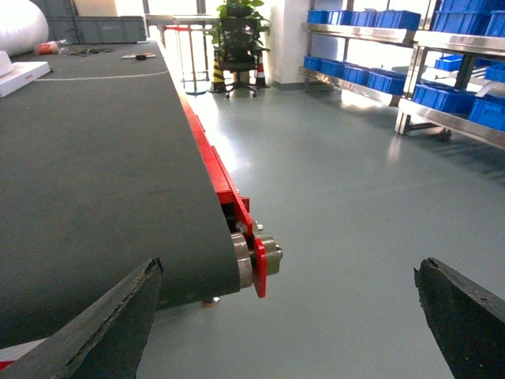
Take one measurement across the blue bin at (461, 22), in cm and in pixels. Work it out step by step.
True span ~ 37.6 cm
Opposite edges: (435, 21), (488, 24)
Apparent span = sqrt((488 - 435)**2 + (24 - 21)**2) = 53 px
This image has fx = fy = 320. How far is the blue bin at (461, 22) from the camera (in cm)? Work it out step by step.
Depth = focal length * true span / apparent span = 320 * 37.6 / 53 = 227.0 cm
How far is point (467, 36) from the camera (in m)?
2.267
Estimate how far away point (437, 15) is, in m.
2.498
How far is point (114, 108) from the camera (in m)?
1.029
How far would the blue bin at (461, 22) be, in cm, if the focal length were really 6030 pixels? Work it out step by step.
Depth = focal length * true span / apparent span = 6030 * 37.6 / 53 = 4277.9 cm
